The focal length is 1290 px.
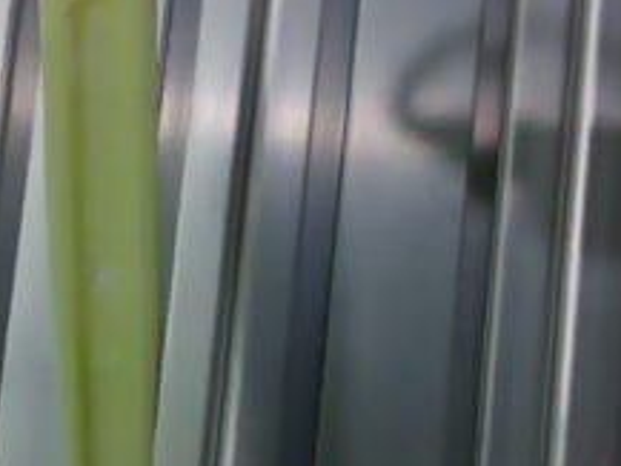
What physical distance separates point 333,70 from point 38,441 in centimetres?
12.1

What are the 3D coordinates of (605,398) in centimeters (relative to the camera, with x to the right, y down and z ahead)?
(7.1, 4.1, 32.7)

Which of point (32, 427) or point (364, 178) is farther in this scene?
point (364, 178)

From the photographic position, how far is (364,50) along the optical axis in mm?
337

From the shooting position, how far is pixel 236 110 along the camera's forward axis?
1.088ft

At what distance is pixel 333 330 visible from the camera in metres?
0.324

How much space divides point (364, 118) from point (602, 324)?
0.254 ft

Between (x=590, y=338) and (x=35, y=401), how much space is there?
0.451ft

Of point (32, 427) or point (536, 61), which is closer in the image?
point (32, 427)

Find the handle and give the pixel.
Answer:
(104,241)

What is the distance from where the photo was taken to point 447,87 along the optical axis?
33.8 cm

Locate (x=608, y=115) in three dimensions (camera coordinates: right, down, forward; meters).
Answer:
(0.073, -0.029, 0.340)

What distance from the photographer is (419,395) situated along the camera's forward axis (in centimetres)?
32.3

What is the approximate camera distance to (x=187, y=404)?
0.317 metres

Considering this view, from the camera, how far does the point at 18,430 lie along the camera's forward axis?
12.24 inches

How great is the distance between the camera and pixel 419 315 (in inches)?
12.85
